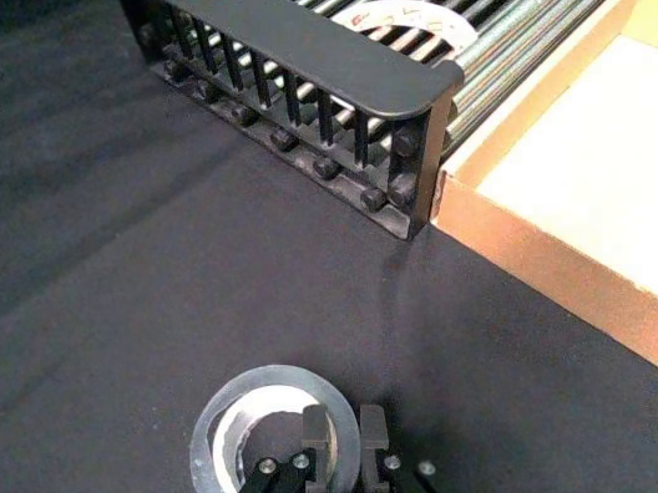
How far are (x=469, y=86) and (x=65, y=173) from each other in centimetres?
22.4

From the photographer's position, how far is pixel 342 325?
0.216 metres

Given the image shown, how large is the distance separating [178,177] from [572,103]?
8.88 inches

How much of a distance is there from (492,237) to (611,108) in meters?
0.129

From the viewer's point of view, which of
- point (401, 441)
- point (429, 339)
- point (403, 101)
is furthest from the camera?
point (429, 339)

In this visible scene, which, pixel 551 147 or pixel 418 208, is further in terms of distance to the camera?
pixel 551 147

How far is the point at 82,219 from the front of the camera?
0.261m

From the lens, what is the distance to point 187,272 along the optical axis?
23.7 cm

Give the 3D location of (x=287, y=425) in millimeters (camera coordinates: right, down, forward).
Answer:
(-16, 71, 190)

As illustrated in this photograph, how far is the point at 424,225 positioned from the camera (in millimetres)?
240

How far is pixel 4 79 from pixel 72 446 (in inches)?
10.58

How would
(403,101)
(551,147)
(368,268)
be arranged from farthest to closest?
(551,147), (368,268), (403,101)

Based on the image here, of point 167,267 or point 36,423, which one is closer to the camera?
point 36,423

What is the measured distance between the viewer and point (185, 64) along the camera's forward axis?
30.6 cm

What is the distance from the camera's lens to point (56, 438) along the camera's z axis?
196mm

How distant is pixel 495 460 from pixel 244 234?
15.2cm

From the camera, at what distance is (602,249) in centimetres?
22.8

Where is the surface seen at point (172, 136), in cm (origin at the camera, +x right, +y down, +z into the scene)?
(-9.2, -6.5, 29.2)

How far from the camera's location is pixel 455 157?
0.214 m

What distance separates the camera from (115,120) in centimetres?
30.4

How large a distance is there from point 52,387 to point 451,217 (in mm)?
193

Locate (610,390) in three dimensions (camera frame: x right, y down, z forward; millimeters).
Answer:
(112, 57, 192)
